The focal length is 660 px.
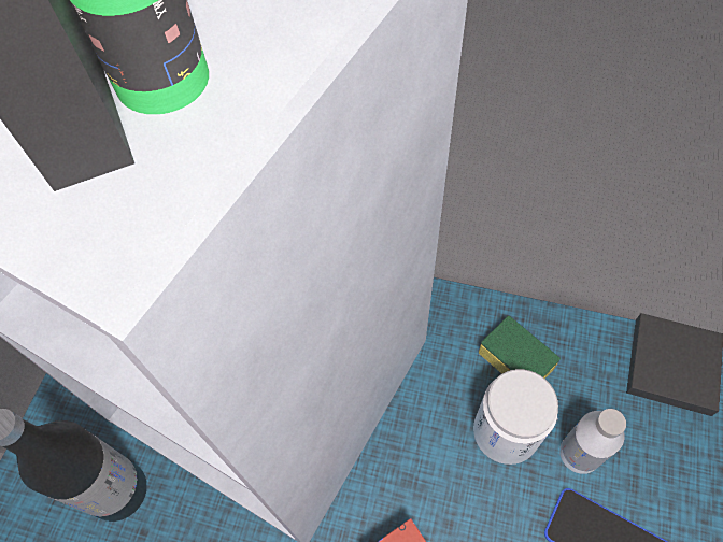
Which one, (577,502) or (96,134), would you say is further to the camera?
(577,502)

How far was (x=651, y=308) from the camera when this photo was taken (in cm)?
199.3

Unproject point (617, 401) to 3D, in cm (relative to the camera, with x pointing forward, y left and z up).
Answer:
(89.3, -34.5, -17.7)

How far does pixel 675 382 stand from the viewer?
87.8 cm

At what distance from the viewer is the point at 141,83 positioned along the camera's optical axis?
293mm

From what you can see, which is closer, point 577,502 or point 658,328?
point 577,502

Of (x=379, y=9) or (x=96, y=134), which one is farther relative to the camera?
(x=379, y=9)

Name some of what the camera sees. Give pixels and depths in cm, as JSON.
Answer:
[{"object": "bottle", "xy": [70, 465], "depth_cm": 67.4}, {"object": "jar", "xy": [515, 416], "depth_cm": 75.6}, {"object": "sponge", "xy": [516, 350], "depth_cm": 89.3}]

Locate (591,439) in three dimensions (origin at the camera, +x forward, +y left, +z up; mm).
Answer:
(759, -264, -194)

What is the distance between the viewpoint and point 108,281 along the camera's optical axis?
10.54 inches

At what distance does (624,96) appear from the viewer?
94.86 inches

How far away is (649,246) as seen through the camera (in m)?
2.098

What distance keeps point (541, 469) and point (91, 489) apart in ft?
1.781

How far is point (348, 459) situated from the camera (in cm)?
80.9

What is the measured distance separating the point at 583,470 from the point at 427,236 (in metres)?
0.400

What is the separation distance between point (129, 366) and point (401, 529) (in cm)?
36.6

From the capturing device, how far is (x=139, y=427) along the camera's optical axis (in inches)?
34.95

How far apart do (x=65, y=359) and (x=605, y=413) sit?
56.5cm
